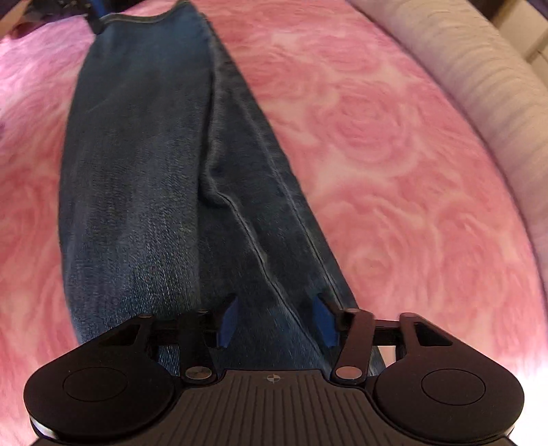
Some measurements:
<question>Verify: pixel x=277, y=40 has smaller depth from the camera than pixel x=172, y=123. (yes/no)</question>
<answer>no</answer>
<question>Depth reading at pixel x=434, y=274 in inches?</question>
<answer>7.8 inches from the camera.</answer>
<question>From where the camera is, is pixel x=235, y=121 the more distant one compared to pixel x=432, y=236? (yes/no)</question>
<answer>no</answer>
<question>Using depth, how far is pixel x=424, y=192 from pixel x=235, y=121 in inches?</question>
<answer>They're about 7.6 inches apart.</answer>
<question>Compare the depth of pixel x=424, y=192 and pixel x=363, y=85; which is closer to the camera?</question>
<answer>The closer one is pixel x=424, y=192.</answer>
